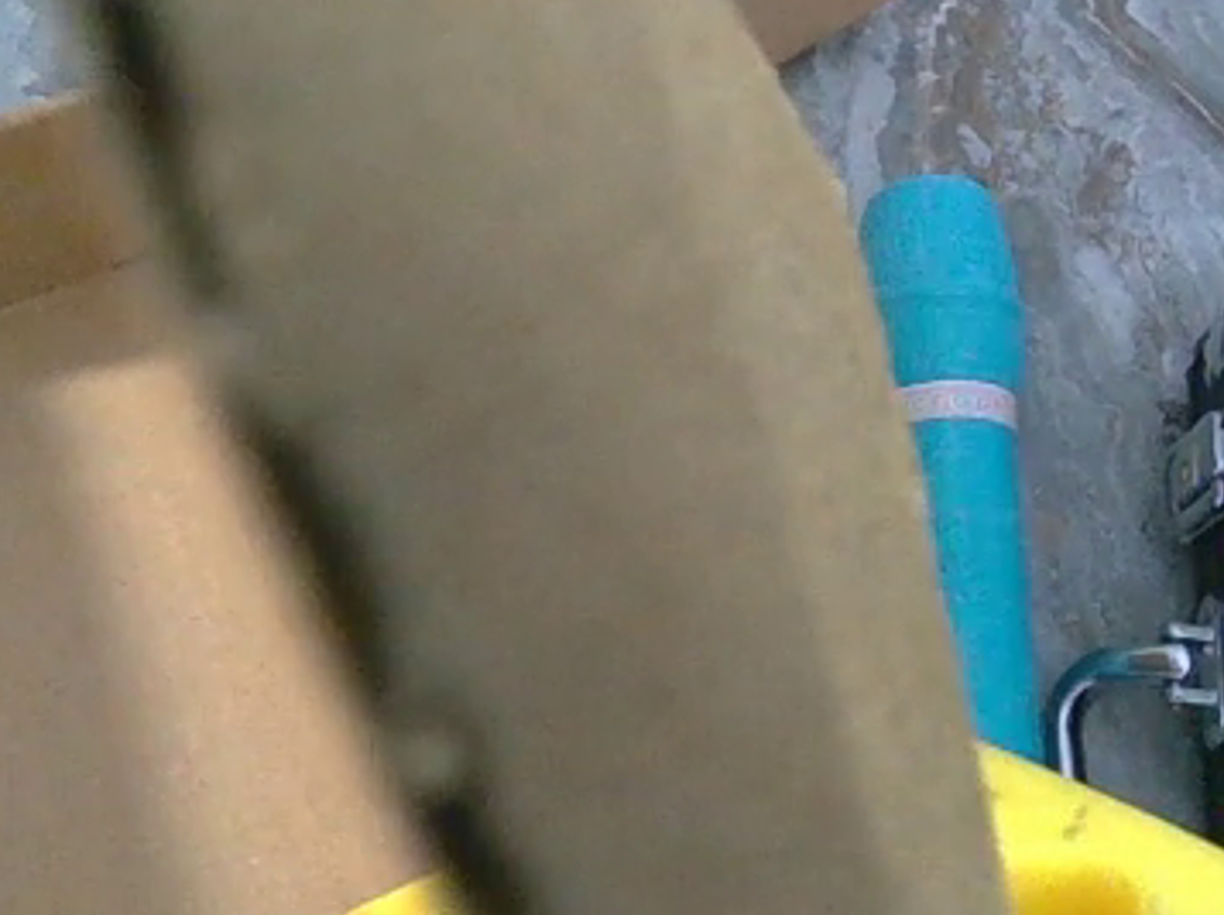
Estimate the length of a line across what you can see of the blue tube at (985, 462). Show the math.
True size: about 12.7 cm
Opposite edges: (920, 180), (1034, 671)
Size in the image = sqrt((1034 - 920)^2 + (671 - 180)^2) = 504 px
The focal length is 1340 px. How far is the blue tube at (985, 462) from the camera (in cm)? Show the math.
Distance from the camera = focal length * true size / size in the image = 1340 * 12.7 / 504 = 33.8 cm
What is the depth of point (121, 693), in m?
0.302
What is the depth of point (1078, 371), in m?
0.383
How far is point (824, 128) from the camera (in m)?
0.409
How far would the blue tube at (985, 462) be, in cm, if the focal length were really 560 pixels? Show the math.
Distance from the camera = focal length * true size / size in the image = 560 * 12.7 / 504 = 14.1 cm
